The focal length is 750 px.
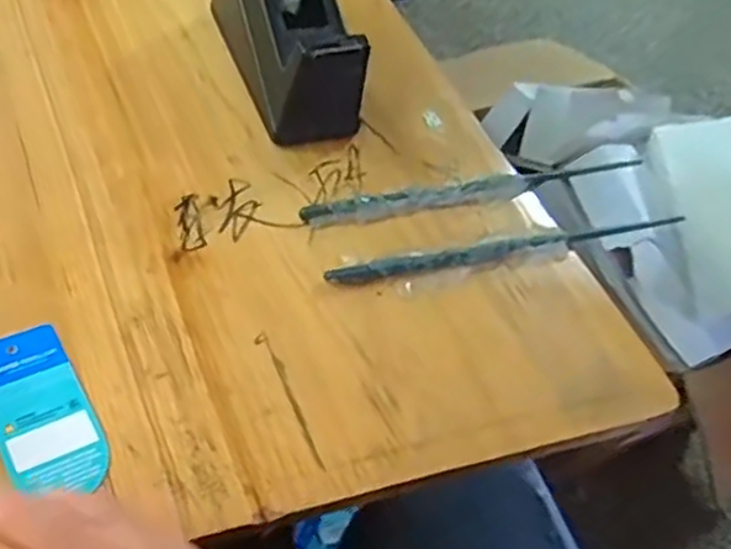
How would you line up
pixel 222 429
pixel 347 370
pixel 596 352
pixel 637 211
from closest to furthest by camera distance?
pixel 222 429, pixel 347 370, pixel 596 352, pixel 637 211

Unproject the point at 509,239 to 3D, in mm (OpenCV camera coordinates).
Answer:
(78, -19, 471)

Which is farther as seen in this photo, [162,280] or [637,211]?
[637,211]

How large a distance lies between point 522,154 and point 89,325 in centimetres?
86.2

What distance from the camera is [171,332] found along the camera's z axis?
378 millimetres

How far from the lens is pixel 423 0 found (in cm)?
201.3

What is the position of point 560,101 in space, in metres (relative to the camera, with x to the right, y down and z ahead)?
(0.244, -0.228, 1.111)

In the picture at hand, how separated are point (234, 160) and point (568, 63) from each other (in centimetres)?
106.2

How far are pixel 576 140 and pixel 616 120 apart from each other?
0.056 m

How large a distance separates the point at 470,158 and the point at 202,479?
28.3 cm

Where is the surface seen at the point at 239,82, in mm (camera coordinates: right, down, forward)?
(-87, -130, 509)

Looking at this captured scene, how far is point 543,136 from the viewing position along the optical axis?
111.8 centimetres

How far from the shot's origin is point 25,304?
1.192ft

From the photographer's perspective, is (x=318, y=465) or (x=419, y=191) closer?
(x=318, y=465)

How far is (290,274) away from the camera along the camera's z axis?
421 millimetres

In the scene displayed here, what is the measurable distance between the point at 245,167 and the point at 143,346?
0.146 metres

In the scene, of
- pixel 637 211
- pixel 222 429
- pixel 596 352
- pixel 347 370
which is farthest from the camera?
pixel 637 211

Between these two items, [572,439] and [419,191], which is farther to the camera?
[419,191]

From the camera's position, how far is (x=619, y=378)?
43.5cm

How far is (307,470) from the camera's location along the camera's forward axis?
0.353 meters

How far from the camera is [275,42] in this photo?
1.542 ft

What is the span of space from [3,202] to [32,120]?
73 mm

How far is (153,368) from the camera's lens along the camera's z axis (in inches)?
14.24
